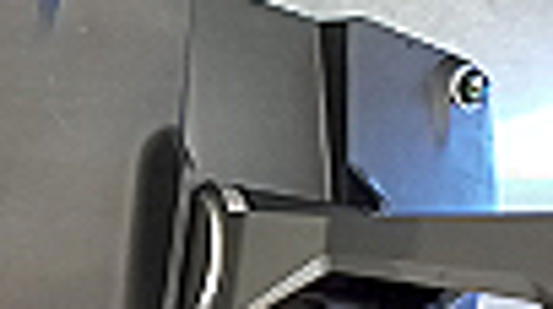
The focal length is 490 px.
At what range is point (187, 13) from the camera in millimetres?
490

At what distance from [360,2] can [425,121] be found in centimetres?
44.3

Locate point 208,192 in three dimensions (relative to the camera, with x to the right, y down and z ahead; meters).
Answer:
(-0.054, 0.030, 0.387)

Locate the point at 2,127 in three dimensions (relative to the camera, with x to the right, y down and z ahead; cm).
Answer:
(-22.0, -2.3, 37.3)

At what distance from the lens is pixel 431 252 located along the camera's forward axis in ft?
0.83

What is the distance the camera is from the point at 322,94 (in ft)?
1.97

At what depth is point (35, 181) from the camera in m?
0.37

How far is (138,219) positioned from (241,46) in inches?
9.99

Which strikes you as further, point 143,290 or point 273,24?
point 273,24

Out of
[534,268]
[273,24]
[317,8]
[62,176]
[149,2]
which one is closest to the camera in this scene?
[534,268]

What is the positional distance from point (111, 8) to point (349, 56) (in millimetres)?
278

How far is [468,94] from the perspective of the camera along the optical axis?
2.154 ft

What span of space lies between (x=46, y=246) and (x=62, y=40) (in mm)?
180

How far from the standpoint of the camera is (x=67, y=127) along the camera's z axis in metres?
0.40

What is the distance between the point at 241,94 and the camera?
0.54 meters

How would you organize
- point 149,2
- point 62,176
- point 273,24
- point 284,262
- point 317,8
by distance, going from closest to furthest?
point 284,262 → point 62,176 → point 149,2 → point 273,24 → point 317,8

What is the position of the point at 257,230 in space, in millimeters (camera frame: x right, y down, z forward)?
(-14, 54, 347)

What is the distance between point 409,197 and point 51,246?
395 mm

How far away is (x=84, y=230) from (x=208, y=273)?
11.4 cm

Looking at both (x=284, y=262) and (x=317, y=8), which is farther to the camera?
(x=317, y=8)

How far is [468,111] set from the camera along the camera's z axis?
66.4 centimetres

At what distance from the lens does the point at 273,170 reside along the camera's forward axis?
20.89 inches

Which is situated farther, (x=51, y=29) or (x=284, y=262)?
(x=51, y=29)
